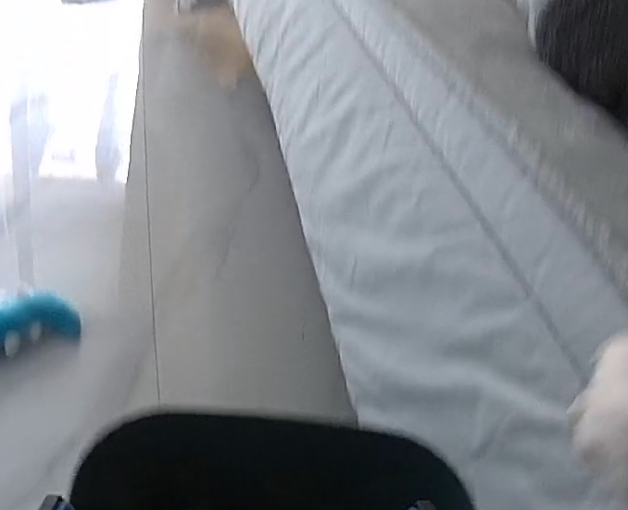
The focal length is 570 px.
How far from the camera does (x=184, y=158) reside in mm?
930

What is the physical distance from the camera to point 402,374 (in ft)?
1.252

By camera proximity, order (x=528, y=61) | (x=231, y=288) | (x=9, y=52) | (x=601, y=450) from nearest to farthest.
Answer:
(x=601, y=450) < (x=528, y=61) < (x=231, y=288) < (x=9, y=52)

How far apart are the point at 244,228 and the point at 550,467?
0.648 metres

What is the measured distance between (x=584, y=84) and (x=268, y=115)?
77.8 cm

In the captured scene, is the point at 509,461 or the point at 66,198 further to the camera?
the point at 66,198

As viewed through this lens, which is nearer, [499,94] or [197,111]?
[499,94]

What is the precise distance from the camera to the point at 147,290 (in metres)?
0.698

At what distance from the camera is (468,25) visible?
466mm

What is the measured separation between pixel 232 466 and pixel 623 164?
312 mm

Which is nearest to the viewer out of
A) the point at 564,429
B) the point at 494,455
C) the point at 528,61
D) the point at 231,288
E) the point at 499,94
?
the point at 564,429

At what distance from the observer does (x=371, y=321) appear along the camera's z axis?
1.403 ft

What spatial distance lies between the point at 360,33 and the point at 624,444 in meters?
0.492

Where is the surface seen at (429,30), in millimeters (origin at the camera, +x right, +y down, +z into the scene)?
(103, -198, 463)

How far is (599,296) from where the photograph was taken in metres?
0.266

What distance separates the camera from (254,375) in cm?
65.5

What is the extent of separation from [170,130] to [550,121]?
29.77 inches

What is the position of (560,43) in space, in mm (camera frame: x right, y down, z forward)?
(200, -176, 407)

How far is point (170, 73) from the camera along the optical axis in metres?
1.141

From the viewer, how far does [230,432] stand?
286 millimetres

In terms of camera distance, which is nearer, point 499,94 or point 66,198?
point 499,94

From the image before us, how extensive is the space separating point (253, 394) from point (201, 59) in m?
0.867

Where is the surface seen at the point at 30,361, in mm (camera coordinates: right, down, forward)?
(-313, 110, 565)
